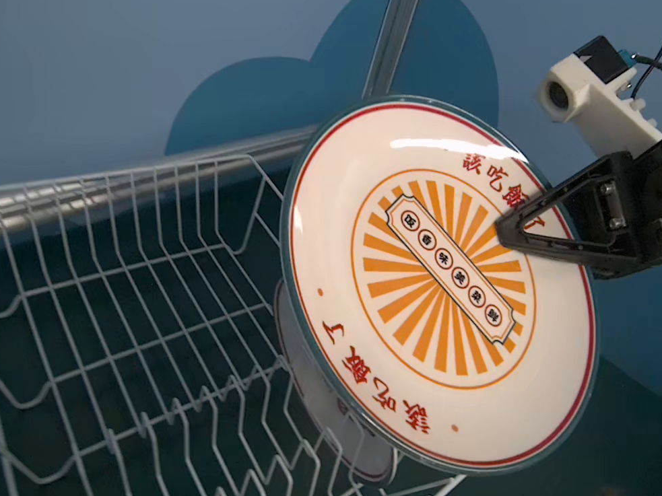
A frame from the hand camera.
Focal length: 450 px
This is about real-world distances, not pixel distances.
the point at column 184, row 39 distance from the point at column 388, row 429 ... 51 centimeters.
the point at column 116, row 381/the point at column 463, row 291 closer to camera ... The point at column 463, row 291.
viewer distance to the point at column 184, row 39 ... 56 centimeters.
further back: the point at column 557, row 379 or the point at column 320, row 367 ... The point at column 557, row 379.
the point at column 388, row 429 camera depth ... 20 centimeters.
